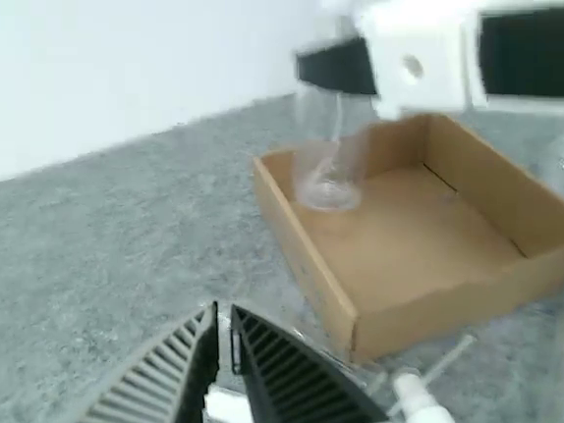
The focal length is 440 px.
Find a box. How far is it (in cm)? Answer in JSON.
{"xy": [415, 236], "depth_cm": 34.3}
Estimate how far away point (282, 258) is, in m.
0.33
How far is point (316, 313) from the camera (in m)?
0.29
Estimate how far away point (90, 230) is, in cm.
37.2
